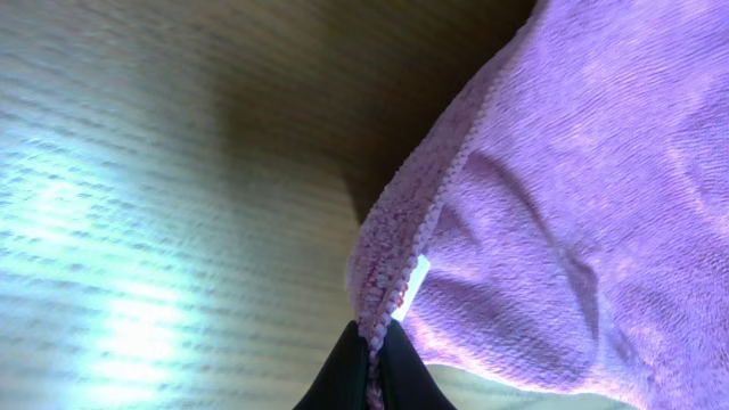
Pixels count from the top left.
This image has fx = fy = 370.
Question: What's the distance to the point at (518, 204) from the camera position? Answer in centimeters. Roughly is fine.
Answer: 15

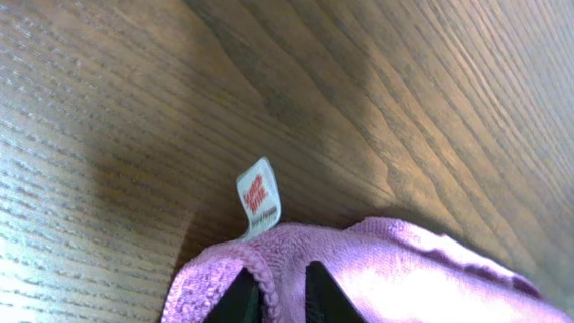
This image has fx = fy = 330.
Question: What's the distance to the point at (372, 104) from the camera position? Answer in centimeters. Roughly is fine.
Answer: 16

